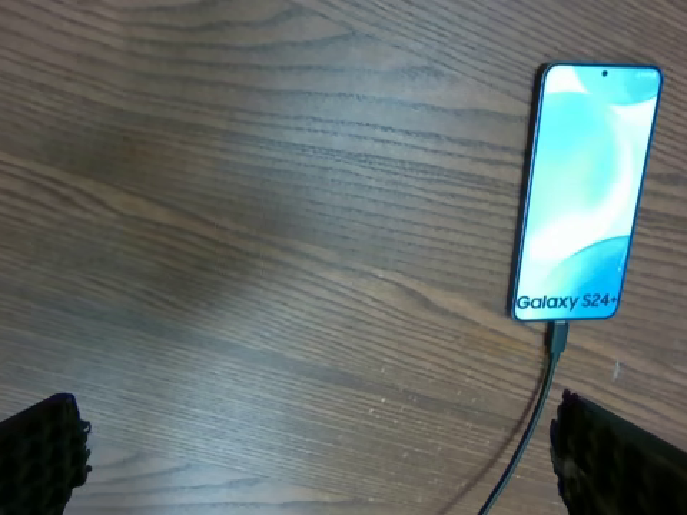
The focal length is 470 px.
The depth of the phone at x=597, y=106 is 10.6 inches.
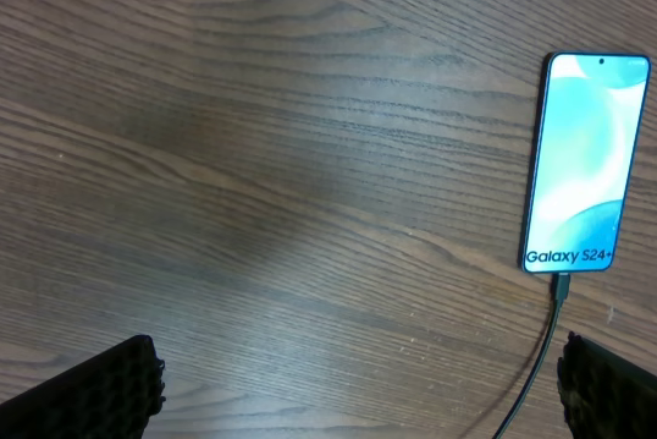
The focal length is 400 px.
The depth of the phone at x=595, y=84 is 10.6 inches.
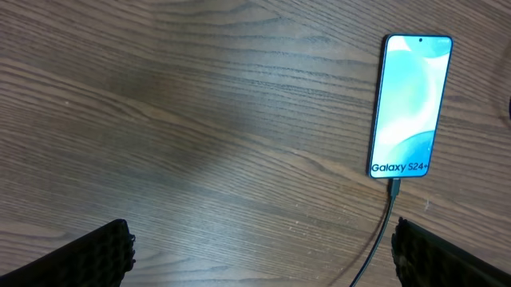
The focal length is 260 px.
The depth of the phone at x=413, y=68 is 10.7 inches.
